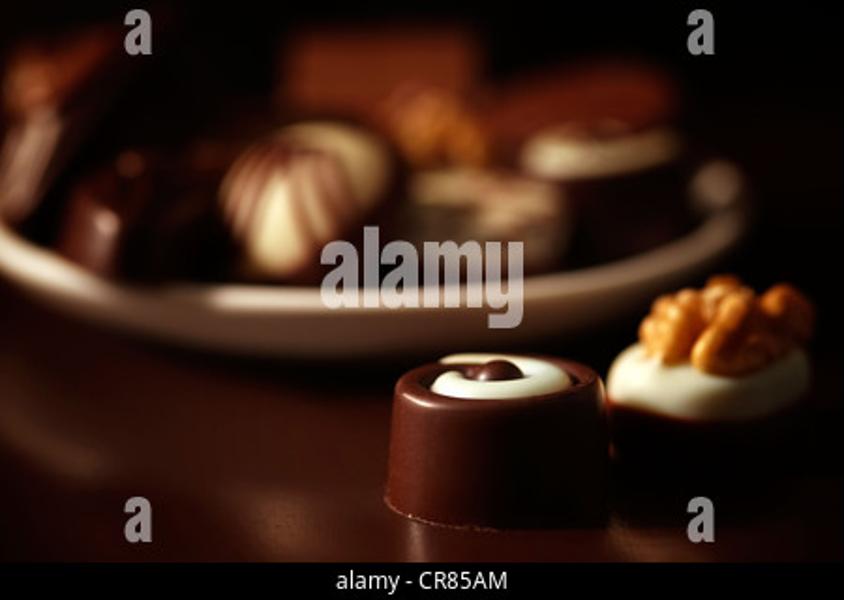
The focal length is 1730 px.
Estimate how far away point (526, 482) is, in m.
0.226
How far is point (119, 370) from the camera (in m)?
0.300
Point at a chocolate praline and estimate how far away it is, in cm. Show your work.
Pixel: (499, 452)
Edge pixels: (391, 452), (606, 454)
Apparent span = sqrt((606 - 391)**2 + (454 - 452)**2) = 215 px
Physical span ~ 2.8 cm
Distance = focal length * physical span / apparent span = 1730 * 2.8 / 215 = 22.5 cm
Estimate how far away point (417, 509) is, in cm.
23.1
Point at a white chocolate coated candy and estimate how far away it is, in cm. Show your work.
Pixel: (704, 389)
Edge pixels: (606, 383), (807, 389)
Apparent span = sqrt((807 - 606)**2 + (389 - 383)**2) = 201 px
Physical span ~ 2.8 cm
Distance = focal length * physical span / apparent span = 1730 * 2.8 / 201 = 24.1 cm
